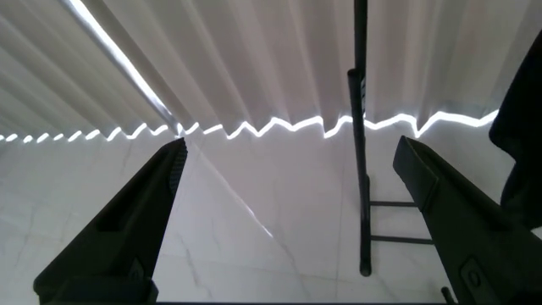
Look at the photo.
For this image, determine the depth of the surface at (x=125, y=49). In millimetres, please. I'd say 1169 millimetres.
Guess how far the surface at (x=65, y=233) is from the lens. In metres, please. It's about 1.414 metres away.
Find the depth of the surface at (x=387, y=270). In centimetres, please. I'd say 93.5 centimetres.
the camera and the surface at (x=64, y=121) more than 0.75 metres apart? Yes.
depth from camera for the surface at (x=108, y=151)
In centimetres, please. I'd say 166.0 centimetres.
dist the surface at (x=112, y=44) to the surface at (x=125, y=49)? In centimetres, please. They're about 5.7 centimetres apart.
